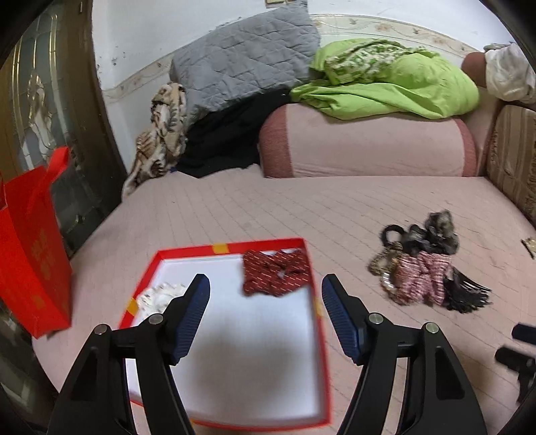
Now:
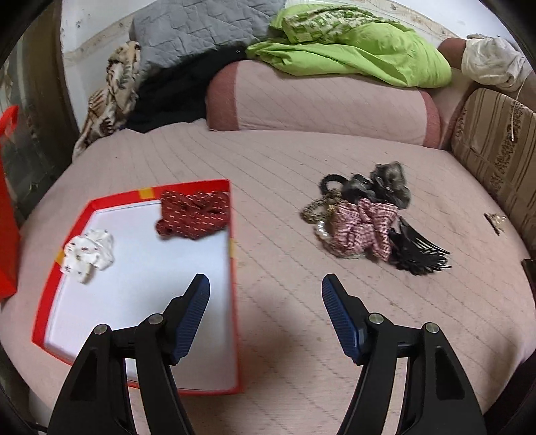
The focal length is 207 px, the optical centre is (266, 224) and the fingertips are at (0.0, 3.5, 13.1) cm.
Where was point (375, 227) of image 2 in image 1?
[432, 277]
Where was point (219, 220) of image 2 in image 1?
[303, 281]
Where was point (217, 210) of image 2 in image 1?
[299, 270]
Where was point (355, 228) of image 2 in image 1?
[416, 280]
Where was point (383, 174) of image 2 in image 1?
[435, 222]
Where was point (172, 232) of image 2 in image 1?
[257, 290]
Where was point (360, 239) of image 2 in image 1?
[420, 289]
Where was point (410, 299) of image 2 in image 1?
[458, 335]
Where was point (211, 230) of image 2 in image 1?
[295, 289]
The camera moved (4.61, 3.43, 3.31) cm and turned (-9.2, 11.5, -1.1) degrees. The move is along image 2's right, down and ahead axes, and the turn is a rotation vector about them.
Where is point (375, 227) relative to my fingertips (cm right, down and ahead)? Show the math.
Match in image 1: (432, 277)
Lens distortion: too large to triangulate
Depth: about 21.2 cm
Right of the camera: about 12.4 cm
Down from the camera: about 0.3 cm
From the fingertips = (right, down, depth) - fingertips = (12.4, 0.3, 21.2) - (0.0, 3.5, 13.1) = (12.4, -3.2, 8.1) cm
If I closed now, would that point be between the fingertips? no
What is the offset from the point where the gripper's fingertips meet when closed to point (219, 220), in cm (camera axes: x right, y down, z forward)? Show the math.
Match in image 1: (303, 281)
Lens distortion: small
Without the rotation = (303, 281) rotated by (9.2, -11.5, 1.1) degrees = (260, 246)
Disparity in x = 260 - 219 = 41 px
Pixels from centre = 260 - 266 = -6 px
Depth = (focal length * move right - pixels from centre * move ahead) / disparity = (207 * 4.61 - (-6) * 3.31) / 41 = (954.27 - (-19.86)) / 41 = 974.13 / 41 = 23.8 cm
Right of the camera: about -5.6 cm
Down from the camera: about -0.5 cm
From the fingertips = (right, down, depth) - fingertips = (-5.6, -0.5, 23.8) - (0.0, 3.5, 13.1) = (-5.6, -4.0, 10.7) cm
If I closed now, would that point be between the fingertips? no
